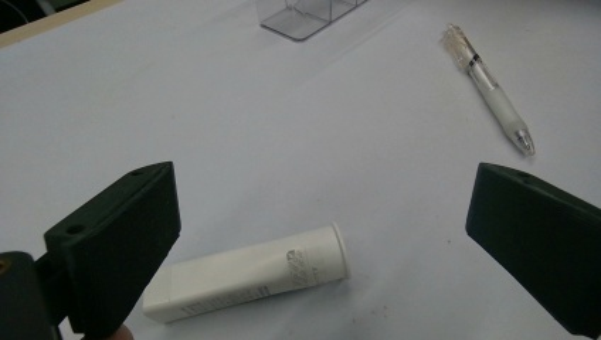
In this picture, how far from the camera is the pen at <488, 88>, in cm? About 21.7cm
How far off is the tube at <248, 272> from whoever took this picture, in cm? About 13.1cm
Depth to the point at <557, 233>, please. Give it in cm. About 6.8cm
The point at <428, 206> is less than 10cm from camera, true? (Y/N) N
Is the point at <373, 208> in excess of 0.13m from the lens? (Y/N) Y
